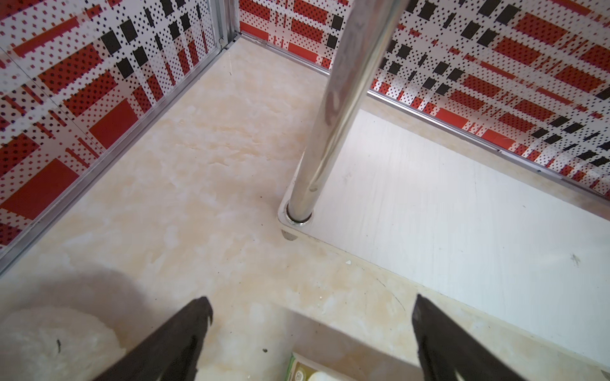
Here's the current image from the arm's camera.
Work out how much the end effector should move sideways and vertically to point at the white plush toy. In centimeters, please.
Answer:
left 17.1 cm / down 6.8 cm
Lining up with the chrome leg at (371, 23) — what's the left/right and up/down move for the gripper (centimeters)?
Answer:
right 2.0 cm / up 10.1 cm
If the gripper moves 4.3 cm in the direction it points, is it still short of the white plush toy, or not? Answer yes or no.
Answer:
no
